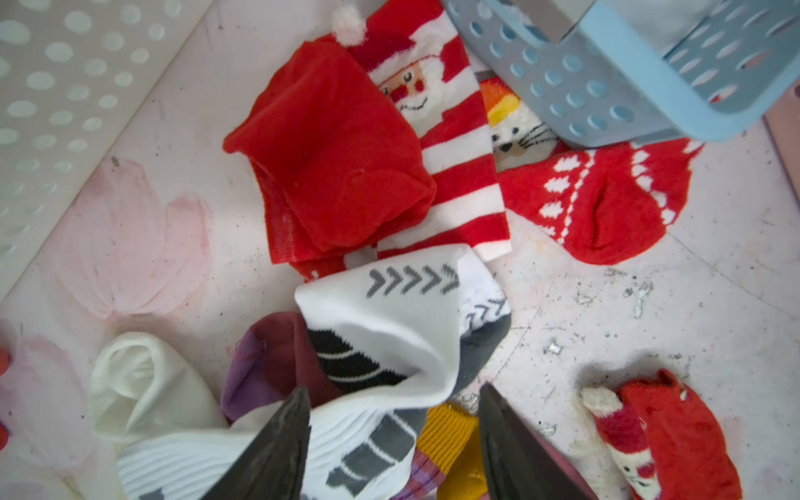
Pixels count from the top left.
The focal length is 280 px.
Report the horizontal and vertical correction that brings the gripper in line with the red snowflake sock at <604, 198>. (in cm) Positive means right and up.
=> +12.4, +3.5
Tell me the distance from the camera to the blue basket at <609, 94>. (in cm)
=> 11.5
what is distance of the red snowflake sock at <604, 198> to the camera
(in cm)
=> 16.5
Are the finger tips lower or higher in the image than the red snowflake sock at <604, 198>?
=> lower
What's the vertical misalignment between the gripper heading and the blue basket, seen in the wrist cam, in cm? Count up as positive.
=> +8.7
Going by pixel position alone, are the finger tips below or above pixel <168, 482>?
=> above
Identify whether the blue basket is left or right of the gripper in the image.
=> right
